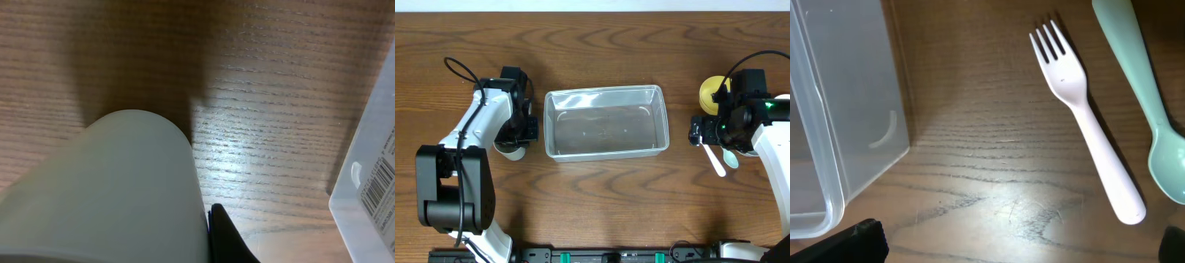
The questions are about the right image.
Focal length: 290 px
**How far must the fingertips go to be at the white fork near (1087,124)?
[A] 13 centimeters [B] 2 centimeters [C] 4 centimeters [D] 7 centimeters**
[A]

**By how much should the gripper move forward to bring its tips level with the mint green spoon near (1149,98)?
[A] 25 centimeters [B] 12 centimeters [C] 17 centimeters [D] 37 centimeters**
[B]

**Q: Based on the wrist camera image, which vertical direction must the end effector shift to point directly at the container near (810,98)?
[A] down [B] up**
[B]

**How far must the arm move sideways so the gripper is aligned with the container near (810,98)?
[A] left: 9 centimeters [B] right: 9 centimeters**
[A]

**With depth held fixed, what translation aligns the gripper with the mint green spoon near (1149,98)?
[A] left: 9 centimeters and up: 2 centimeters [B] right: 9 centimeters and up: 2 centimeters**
[B]

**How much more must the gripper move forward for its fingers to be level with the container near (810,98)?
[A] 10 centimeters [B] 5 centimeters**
[B]

